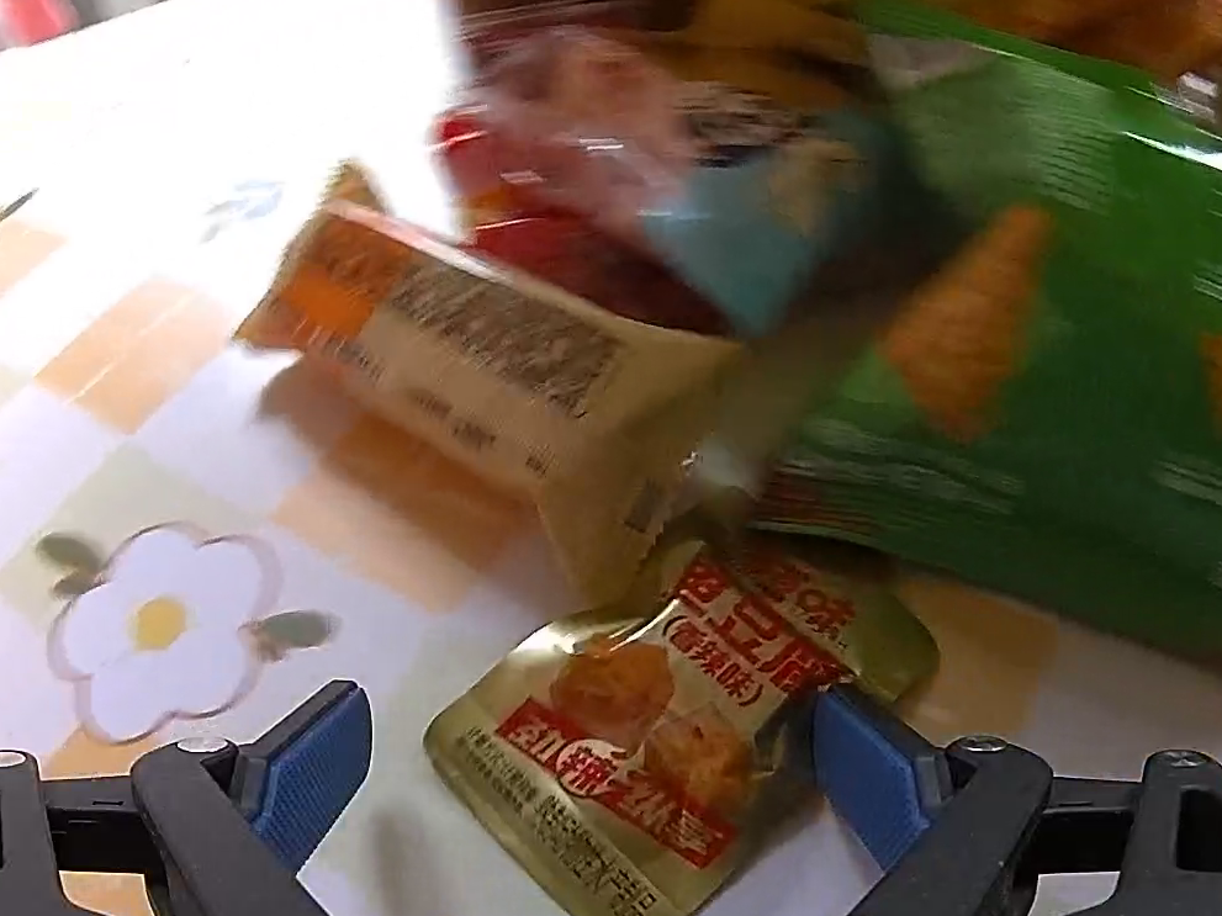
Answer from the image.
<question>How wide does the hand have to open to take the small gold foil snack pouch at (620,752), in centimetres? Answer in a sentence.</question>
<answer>From the image, the width of the small gold foil snack pouch at (620,752) is estimated at 5.2 centimetres.</answer>
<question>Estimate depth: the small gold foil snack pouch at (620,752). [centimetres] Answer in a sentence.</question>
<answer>Along the camera's viewing axis, the small gold foil snack pouch at (620,752) is 15.6 centimetres out.</answer>
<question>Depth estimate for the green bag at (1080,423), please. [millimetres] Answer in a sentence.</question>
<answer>The green bag at (1080,423) is at a depth of 146 millimetres.</answer>
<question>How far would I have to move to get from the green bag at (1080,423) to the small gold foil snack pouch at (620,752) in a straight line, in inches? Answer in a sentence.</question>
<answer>The actual distance between the green bag at (1080,423) and the small gold foil snack pouch at (620,752) is close to 4.0 inches.</answer>
